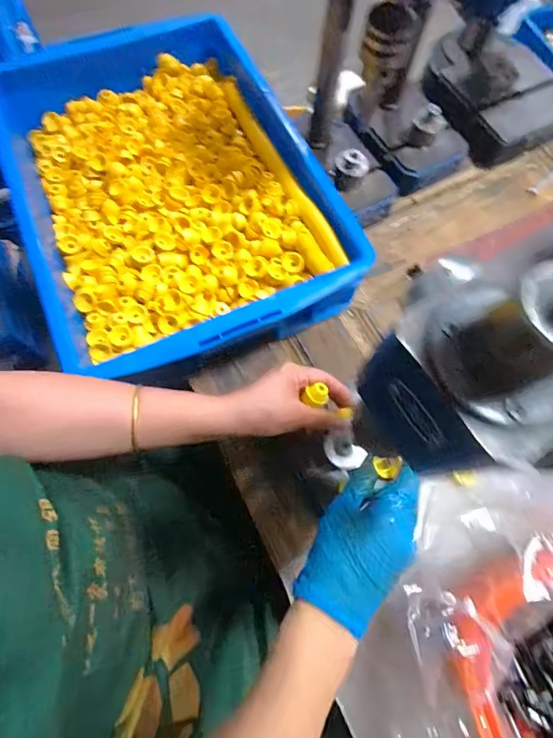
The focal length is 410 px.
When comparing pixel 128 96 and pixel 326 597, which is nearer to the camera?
pixel 326 597

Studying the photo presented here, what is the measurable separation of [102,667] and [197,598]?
0.114m

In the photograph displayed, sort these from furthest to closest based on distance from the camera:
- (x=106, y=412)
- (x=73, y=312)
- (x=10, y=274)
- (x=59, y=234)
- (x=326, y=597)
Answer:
1. (x=10, y=274)
2. (x=59, y=234)
3. (x=73, y=312)
4. (x=106, y=412)
5. (x=326, y=597)

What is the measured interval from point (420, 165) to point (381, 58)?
241 millimetres

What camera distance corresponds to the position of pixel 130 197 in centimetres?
53.0

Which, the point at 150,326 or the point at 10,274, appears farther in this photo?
the point at 10,274

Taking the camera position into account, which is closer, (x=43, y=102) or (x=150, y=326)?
(x=150, y=326)

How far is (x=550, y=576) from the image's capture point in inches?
12.91

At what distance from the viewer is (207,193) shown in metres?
0.517

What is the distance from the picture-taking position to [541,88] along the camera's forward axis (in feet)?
2.081

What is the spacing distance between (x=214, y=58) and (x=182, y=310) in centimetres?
41.1

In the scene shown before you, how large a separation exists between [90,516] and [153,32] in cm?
62.2

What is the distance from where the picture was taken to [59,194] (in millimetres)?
556

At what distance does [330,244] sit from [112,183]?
29.7 cm

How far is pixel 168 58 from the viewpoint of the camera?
0.573 meters

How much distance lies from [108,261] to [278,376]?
0.266 m

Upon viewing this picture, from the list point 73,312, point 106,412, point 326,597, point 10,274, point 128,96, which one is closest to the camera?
point 326,597

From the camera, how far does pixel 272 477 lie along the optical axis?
501mm

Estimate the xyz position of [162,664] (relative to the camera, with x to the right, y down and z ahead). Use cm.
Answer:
(-11.2, 28.5, 43.3)

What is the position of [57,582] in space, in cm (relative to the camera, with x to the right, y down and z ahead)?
(-16.1, 15.4, 31.8)

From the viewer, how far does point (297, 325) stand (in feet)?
1.740

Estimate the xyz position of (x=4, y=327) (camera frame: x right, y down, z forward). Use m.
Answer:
(-0.674, -0.110, 1.015)

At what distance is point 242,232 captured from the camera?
0.503 meters
